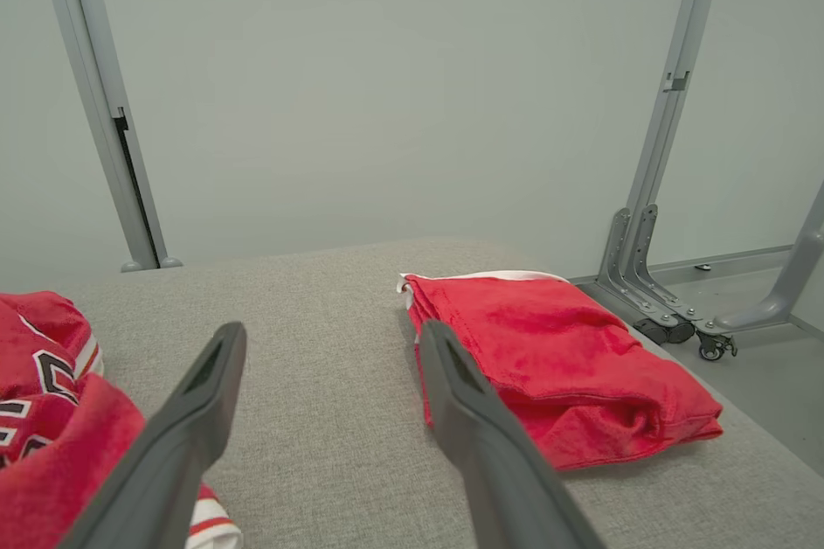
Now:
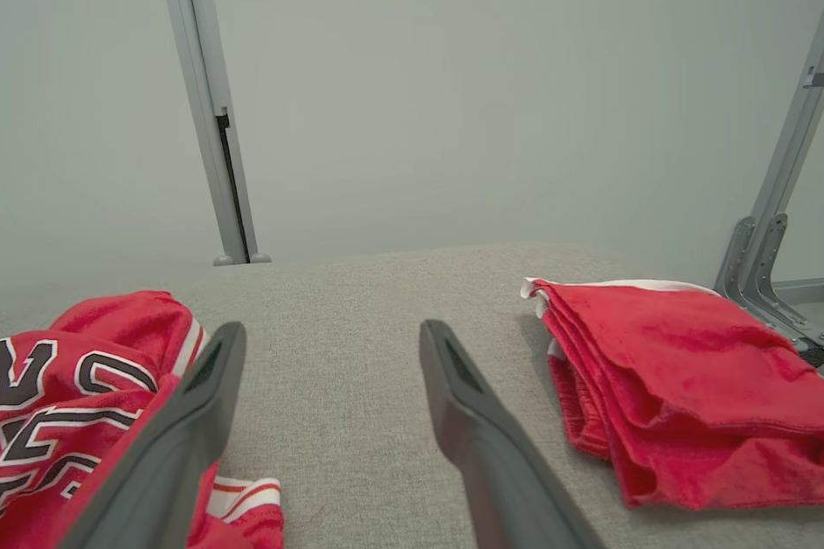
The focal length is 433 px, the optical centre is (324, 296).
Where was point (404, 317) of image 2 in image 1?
[292, 317]
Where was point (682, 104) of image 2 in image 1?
[560, 107]
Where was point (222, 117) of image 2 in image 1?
[120, 119]
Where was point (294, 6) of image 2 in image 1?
[190, 7]
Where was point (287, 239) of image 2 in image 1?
[199, 243]
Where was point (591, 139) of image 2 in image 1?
[482, 140]
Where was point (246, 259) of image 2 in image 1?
[156, 264]
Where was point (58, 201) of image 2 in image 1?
out of view
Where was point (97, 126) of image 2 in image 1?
out of view
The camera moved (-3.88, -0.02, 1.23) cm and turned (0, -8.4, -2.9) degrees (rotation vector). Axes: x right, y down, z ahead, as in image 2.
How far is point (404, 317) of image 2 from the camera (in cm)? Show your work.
Match in image 1: (292, 317)
Lens distortion: small
Without the rotation = (292, 317) rotated by (0, 8.4, 2.9) degrees = (355, 317)
Parallax in x = 355 - 404 = -49 px
Pixels from centre = 355 - 324 = 31 px
Depth = (focal length × move right - pixels from centre × move ahead) / parallax = (433 × (-3.88) - 31 × 1.23) / (-49) = (-1680.04 - 38.13) / (-49) = -1718.17 / (-49) = 35.1 cm
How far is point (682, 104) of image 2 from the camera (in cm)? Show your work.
Match in image 1: (560, 107)
Lens distortion: too large to triangulate
Depth ≈ 72.9 cm
